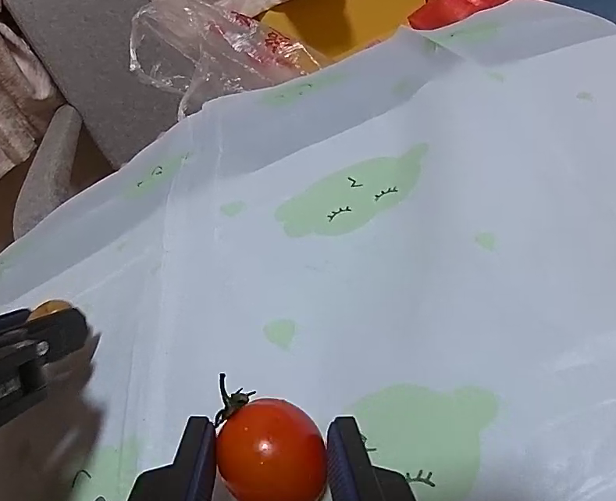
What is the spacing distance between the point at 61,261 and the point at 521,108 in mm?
293

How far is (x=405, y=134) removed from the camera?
228 mm

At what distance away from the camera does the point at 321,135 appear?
0.261 meters

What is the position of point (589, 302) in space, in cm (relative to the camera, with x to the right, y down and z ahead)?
(8.5, 1.3, 12.5)

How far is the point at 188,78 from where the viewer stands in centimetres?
59.2

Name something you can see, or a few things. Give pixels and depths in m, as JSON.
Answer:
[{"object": "cherry tomato", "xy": [272, 456], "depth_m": 0.108}]

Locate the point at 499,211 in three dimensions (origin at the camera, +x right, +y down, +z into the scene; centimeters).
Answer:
(7.1, -1.6, 16.7)

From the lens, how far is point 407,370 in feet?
0.448

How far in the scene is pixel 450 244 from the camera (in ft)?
0.544

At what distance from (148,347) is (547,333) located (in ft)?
0.504

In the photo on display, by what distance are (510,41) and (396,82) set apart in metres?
0.083

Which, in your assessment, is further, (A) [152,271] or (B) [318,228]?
(A) [152,271]

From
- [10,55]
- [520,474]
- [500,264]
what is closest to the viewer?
[520,474]

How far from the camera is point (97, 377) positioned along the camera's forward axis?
19.1cm

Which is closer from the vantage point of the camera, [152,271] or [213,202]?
[152,271]

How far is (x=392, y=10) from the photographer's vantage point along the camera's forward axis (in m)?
0.875

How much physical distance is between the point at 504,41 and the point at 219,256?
22.1 cm

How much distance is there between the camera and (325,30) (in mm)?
868
